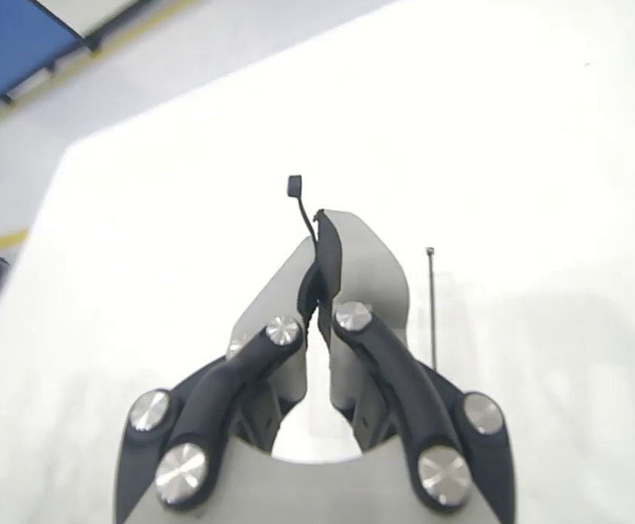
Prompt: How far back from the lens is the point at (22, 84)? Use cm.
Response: 261.1 cm

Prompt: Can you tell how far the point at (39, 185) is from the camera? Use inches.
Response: 80.6 in

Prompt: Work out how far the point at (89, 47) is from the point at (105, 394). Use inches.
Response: 115.3 in

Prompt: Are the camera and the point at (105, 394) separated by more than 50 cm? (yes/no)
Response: No

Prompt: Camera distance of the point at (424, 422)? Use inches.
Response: 2.5 in

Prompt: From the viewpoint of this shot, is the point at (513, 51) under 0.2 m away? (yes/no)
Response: No

